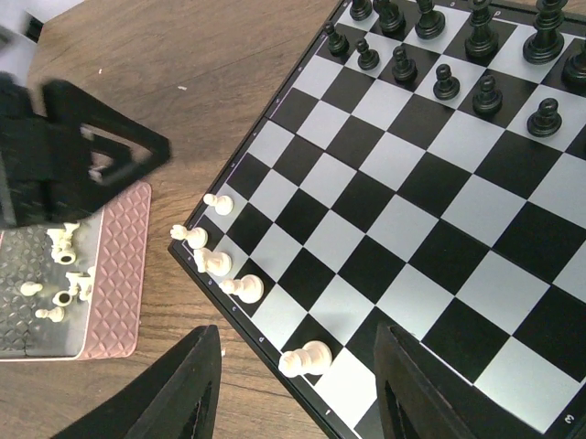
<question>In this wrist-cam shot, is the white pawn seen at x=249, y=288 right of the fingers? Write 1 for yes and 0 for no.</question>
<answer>0</answer>
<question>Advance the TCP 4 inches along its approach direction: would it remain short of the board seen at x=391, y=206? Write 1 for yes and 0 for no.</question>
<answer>1</answer>
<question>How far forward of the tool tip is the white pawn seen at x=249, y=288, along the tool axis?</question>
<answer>5.1 inches.</answer>
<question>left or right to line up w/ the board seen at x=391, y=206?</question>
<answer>Right.</answer>
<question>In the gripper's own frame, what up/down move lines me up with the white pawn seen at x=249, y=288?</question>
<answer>Down: 3.0 inches.</answer>
